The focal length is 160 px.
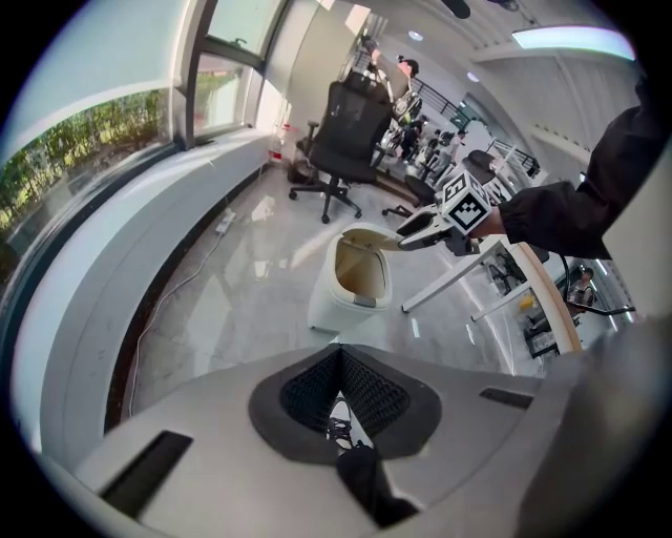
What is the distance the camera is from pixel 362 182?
1021mm

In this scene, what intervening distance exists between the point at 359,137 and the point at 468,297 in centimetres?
187.6

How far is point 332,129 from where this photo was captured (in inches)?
40.29

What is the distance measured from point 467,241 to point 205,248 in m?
1.08

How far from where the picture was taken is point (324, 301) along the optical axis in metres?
0.47

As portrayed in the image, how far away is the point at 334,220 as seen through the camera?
1.26 m

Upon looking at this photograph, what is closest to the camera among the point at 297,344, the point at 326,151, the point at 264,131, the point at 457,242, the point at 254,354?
the point at 457,242

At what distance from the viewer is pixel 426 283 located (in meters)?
1.24

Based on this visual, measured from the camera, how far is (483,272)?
6.605 ft

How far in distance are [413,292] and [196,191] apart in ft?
4.84

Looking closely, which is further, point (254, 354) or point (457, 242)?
point (254, 354)

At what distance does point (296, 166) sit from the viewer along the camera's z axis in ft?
4.31

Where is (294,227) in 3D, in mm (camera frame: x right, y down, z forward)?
(-298, -279, 1051)

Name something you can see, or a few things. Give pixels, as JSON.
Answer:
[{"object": "bin", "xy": [352, 289]}]

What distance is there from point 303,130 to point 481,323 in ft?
8.34

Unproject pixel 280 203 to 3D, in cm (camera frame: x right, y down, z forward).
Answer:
(-44.9, -51.0, 115.9)

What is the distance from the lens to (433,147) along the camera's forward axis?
11.168 feet

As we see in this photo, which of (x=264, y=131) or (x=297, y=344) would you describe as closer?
(x=297, y=344)
